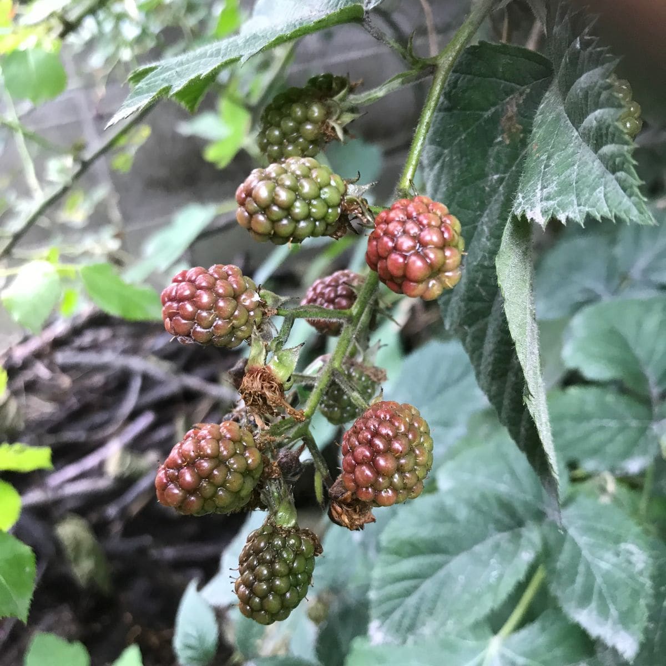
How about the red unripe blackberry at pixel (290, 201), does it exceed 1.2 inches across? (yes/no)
no

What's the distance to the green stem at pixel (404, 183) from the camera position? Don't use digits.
six inches

